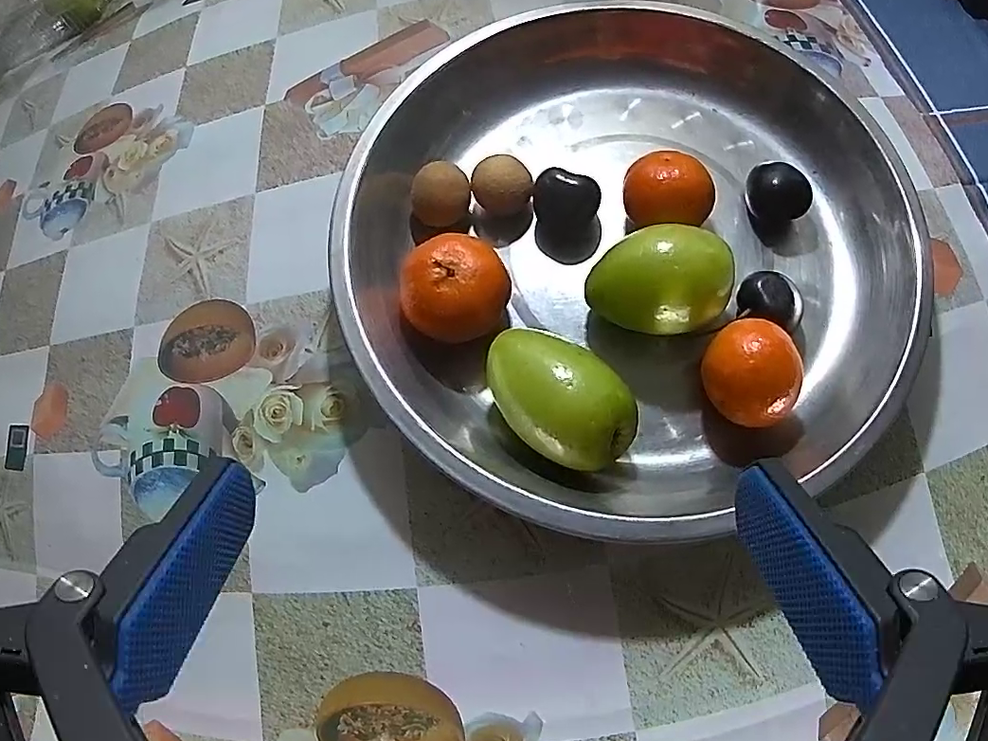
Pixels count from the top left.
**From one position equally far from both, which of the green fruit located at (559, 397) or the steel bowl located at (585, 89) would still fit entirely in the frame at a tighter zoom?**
the green fruit

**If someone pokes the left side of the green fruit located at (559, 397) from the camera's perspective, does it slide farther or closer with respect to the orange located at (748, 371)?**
closer

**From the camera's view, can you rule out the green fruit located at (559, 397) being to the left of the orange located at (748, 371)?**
no

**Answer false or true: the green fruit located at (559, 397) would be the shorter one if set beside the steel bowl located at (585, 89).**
true

